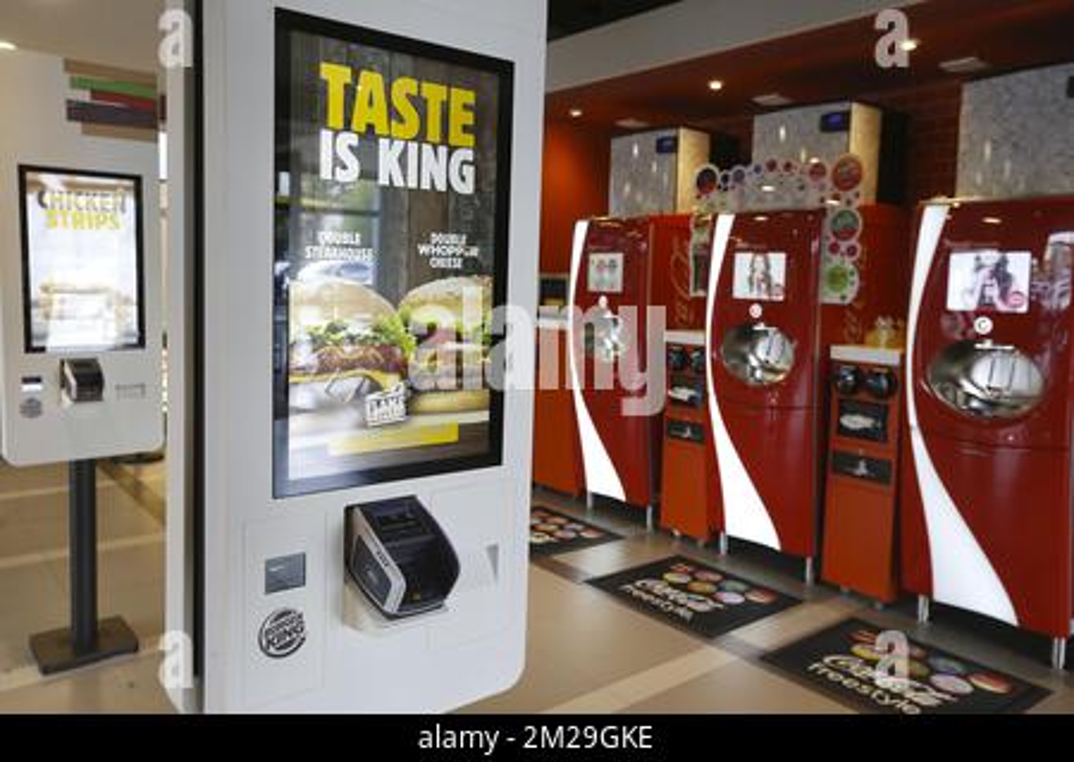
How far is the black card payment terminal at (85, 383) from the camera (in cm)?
326.4
